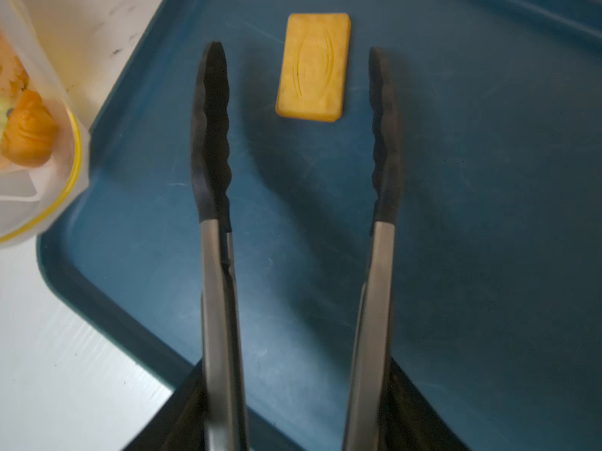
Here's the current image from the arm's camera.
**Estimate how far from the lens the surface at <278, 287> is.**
approx. 137 mm

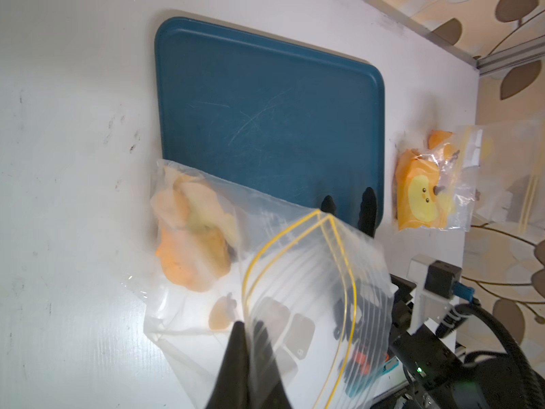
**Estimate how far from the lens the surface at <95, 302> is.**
approx. 223 mm

